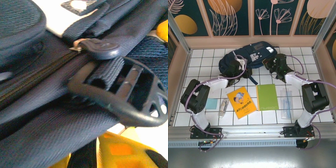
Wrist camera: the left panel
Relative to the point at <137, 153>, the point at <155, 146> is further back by 235mm.
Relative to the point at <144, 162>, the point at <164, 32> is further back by 60mm.
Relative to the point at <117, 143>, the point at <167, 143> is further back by 252mm.
